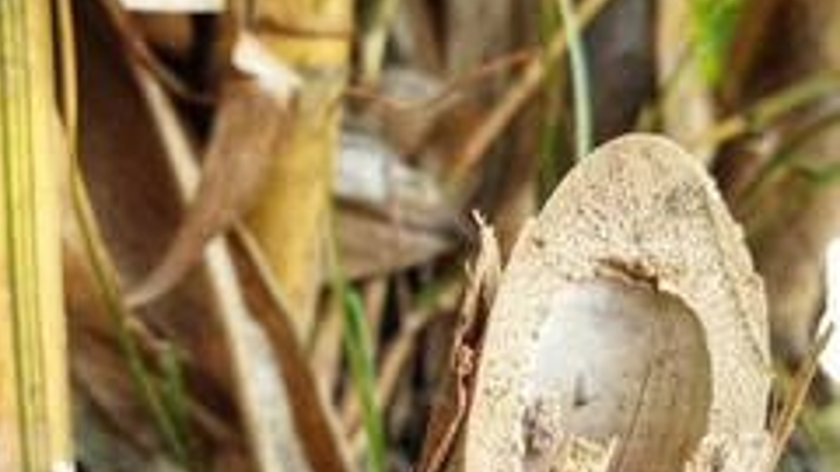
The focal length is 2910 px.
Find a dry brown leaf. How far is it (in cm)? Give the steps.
Location: (229, 159)
Endpoints: (152, 302), (274, 57)
Apparent span = √((274 - 152)² + (302 - 57)²) = 274 px
True span ≈ 10.0 cm
Distance from the camera = focal length × true span / apparent span = 2910 × 10.0 / 274 = 106.2 cm
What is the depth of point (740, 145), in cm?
131.2
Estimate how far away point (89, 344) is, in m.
1.117
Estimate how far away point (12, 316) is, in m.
0.971
